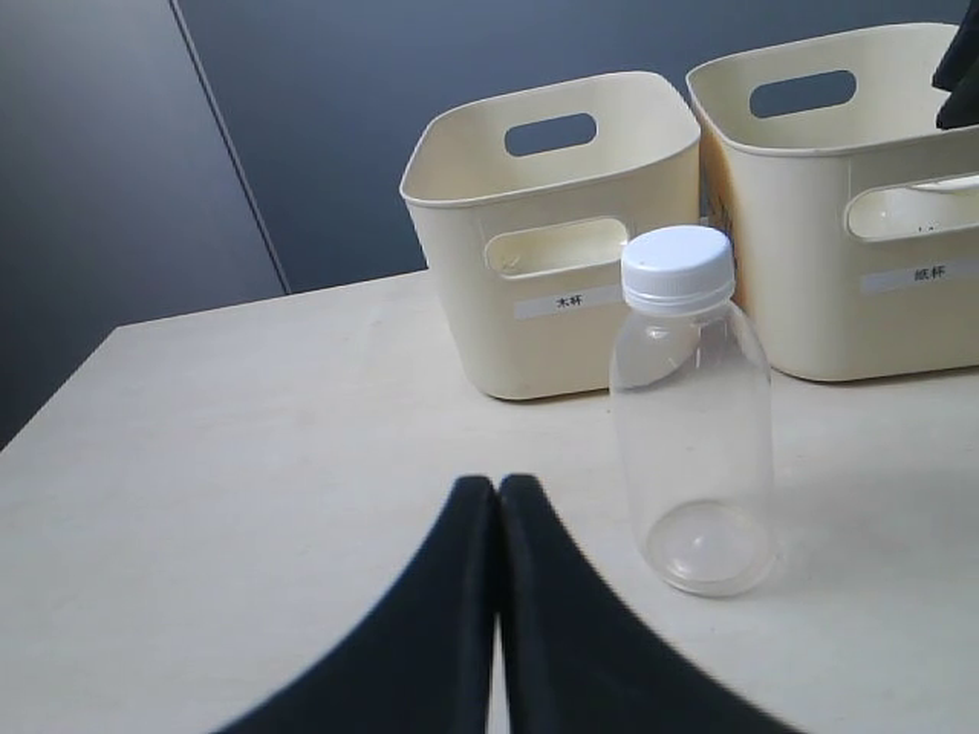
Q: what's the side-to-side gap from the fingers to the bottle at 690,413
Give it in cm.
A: Just about 7.9 centimetres right.
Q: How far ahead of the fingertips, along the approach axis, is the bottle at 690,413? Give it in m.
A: Estimated 0.169 metres.
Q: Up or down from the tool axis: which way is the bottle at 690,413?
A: Go down.
